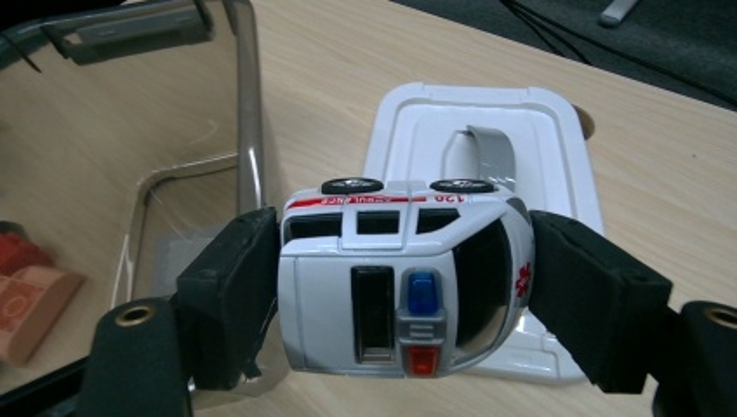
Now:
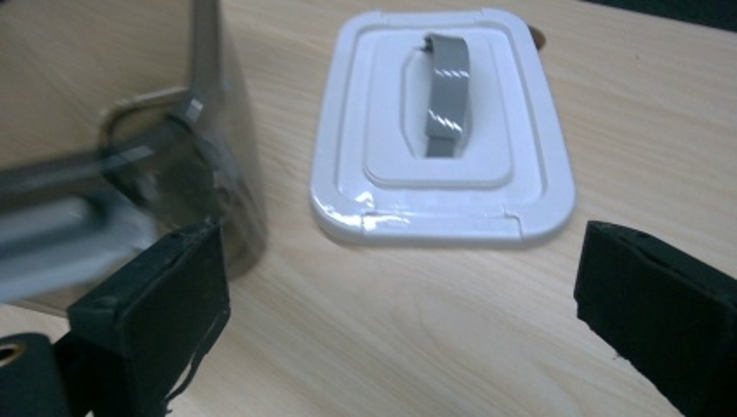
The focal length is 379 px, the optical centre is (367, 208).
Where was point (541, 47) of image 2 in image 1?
[589, 136]
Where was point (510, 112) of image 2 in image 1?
hidden
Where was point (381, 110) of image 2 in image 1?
hidden
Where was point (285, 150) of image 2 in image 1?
hidden
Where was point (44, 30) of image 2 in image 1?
[90, 76]
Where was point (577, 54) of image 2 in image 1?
[628, 148]
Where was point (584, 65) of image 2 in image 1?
[635, 161]
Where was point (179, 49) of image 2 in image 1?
[218, 108]
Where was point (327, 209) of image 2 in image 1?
hidden
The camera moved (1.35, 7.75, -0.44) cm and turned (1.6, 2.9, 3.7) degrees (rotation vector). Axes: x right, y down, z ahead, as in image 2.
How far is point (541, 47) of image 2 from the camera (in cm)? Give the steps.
Same point in image 1: (589, 136)
Lens distortion: small
Corrected for the turn = (589, 136) rotated by (-1.6, -2.9, -3.7) degrees = (558, 136)
Disparity in y = 136 − 47 = 89 px
Pixels from centre = 136 − 208 = -72 px
Depth = (focal length × move down − pixels from centre × move ahead) ÷ disparity = (379 × 7.75 − (-72) × (-0.44)) ÷ 89 = (2937.25 − 31.68) ÷ 89 = 2905.57 ÷ 89 = 32.6 cm
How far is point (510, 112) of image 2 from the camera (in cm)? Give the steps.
Same point in image 1: hidden, so can't triangulate
Depth ≈ 27.6 cm
